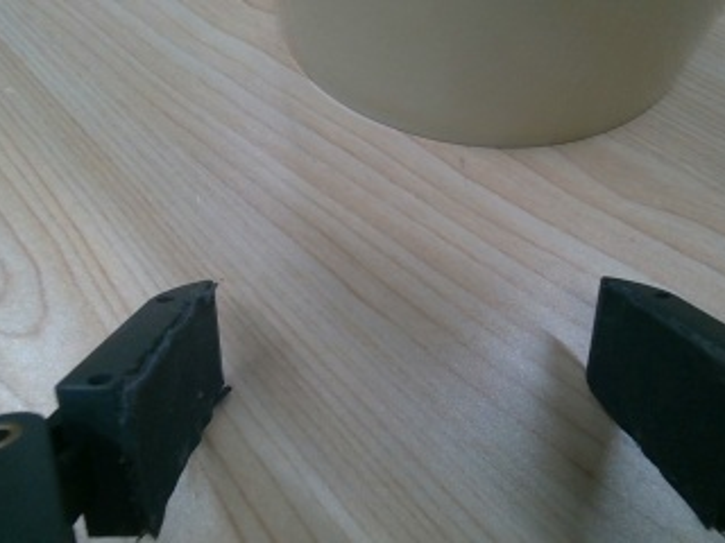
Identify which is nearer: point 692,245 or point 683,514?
point 683,514

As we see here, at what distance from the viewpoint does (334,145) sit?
0.135 metres

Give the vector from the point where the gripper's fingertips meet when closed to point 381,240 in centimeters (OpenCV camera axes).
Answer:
(-0.4, -1.6, 0.7)

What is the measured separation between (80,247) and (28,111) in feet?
0.179

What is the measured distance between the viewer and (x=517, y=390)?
0.101 m

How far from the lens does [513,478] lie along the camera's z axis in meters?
0.093

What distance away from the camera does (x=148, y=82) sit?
0.147m

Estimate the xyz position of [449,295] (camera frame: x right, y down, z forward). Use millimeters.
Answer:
(20, 5, 112)

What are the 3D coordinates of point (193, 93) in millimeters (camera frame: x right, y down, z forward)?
(-50, -53, 145)

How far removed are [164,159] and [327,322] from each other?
0.066m

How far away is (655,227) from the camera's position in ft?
0.399

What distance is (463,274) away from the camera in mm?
115

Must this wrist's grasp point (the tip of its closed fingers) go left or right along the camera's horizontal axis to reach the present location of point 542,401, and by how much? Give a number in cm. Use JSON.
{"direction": "right", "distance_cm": 2.8}

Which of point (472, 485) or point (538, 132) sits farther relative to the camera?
point (538, 132)

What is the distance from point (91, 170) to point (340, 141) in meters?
0.067

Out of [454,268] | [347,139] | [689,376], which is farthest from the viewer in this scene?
[347,139]

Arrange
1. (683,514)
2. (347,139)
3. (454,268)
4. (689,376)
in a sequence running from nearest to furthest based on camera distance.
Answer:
(689,376), (683,514), (454,268), (347,139)

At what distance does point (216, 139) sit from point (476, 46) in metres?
0.072

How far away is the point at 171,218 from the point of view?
123mm

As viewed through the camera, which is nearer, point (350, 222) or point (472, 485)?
point (472, 485)

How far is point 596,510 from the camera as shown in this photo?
9.0 centimetres

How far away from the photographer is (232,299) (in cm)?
11.2

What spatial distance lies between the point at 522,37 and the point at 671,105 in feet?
0.221

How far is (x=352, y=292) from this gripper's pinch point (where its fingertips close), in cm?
1.1

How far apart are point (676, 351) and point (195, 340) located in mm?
72

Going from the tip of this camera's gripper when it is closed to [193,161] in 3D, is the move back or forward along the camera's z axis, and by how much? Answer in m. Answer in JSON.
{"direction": "forward", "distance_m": 0.019}

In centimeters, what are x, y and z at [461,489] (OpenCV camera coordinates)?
(1.8, 4.1, 9.2)
